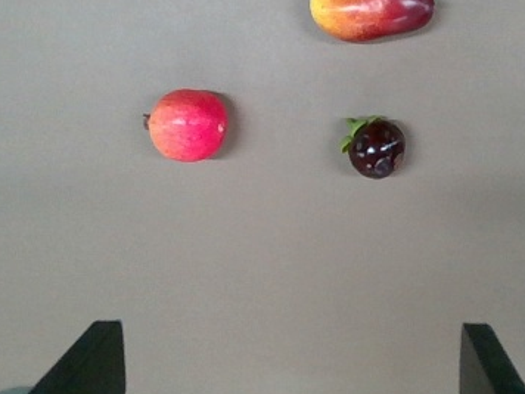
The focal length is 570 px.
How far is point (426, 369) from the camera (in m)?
0.65
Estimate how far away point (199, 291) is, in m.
0.67
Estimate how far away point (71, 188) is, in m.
0.67
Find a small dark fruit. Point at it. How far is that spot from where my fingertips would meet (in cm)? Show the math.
Where the fingertips would meet: pixel (291, 352), depth ~ 16.4 cm
Small dark fruit: pixel (373, 143), depth ~ 57.4 cm
Ahead = object depth - fingertip depth = 57.4 - 16.4 = 41.0 cm
Right of the fingertips ~ 5.6 cm
Down from the fingertips ~ -5.4 cm
Straight-line distance = sqrt(ahead**2 + right**2 + down**2) = sqrt(41.0**2 + 5.6**2 + (-5.4)**2) = 41.7 cm
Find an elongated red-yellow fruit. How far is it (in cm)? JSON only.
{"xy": [387, 3], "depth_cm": 54.5}
